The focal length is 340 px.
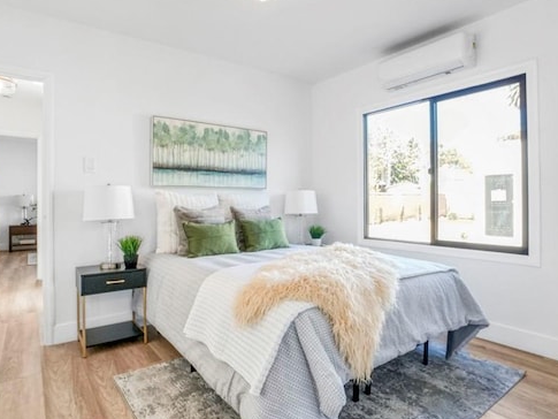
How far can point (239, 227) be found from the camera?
126 inches

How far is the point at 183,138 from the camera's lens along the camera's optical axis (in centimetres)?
333

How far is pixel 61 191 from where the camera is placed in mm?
2764

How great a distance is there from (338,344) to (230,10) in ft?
8.24

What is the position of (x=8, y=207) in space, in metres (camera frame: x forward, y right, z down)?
(7.25, -5.70, -0.04)

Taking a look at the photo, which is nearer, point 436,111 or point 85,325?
point 85,325

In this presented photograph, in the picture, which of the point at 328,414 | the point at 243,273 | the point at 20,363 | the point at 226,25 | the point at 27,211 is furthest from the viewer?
the point at 27,211

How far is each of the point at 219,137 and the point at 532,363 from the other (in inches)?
126

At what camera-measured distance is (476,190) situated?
2.96 meters

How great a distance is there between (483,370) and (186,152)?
2.97m

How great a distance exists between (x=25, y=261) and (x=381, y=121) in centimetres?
625

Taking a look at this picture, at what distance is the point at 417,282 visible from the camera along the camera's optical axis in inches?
81.2

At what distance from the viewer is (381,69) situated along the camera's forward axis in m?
3.35

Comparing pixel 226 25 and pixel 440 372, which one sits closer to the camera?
pixel 440 372

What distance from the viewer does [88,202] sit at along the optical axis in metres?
2.57

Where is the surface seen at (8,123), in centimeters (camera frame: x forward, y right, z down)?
(468, -370, -118)

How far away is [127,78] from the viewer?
3.05 m

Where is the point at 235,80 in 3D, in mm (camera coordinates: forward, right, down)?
(3708, -477, -1413)

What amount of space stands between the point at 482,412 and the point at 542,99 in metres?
2.17

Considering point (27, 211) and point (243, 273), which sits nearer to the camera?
point (243, 273)

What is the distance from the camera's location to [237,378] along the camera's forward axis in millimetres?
1589

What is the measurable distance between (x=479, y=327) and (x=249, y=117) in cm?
290

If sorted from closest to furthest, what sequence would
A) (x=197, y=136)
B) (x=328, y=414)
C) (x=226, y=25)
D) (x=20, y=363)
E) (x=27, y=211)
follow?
(x=328, y=414)
(x=20, y=363)
(x=226, y=25)
(x=197, y=136)
(x=27, y=211)
